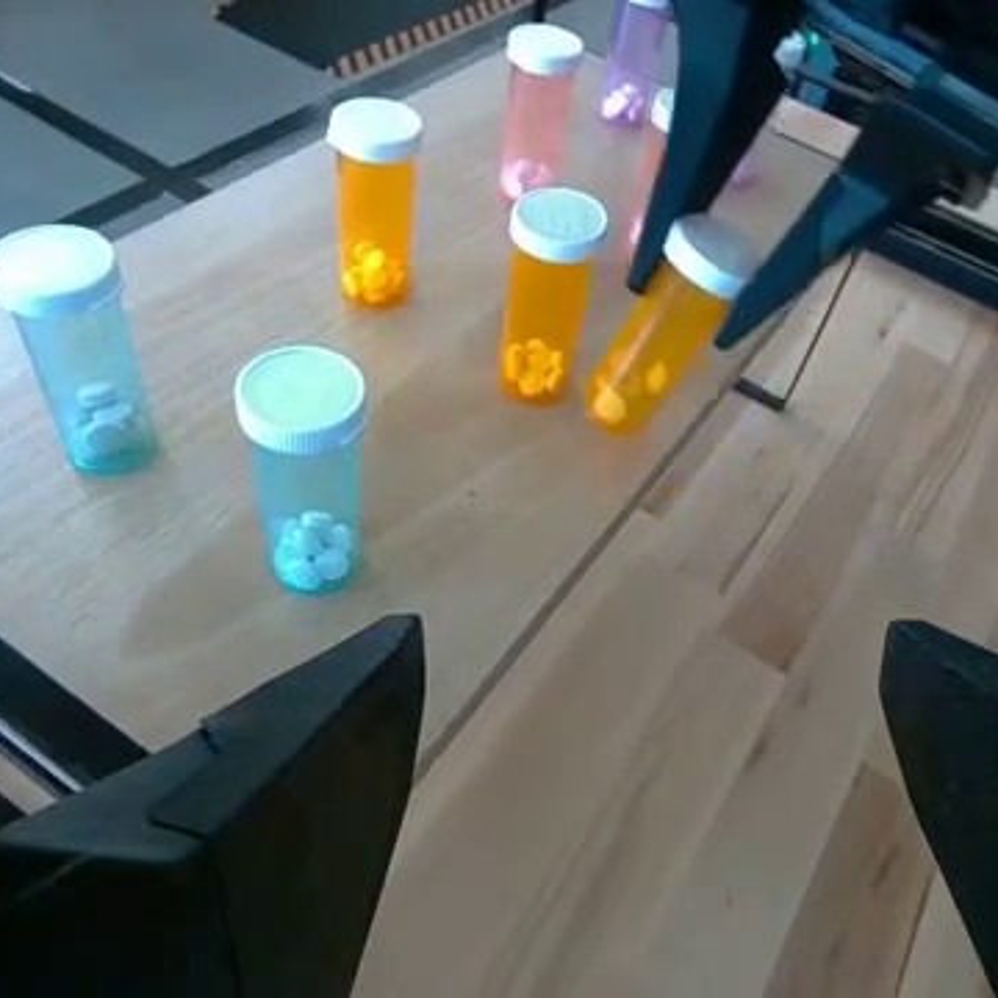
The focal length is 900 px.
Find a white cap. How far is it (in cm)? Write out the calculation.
Location: (298, 386)
Edge pixels: (237, 400), (364, 400)
Span in the image = 364 − 237 = 127 px
True span ≈ 2.6 cm
Depth = focal length × true span ÷ span in the image = 900 × 2.6 ÷ 127 = 18.4 cm
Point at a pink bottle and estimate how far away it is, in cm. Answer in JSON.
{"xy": [544, 51], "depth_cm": 31.9}
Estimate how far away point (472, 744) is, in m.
0.364
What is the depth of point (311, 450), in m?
0.187
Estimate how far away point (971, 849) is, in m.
0.088
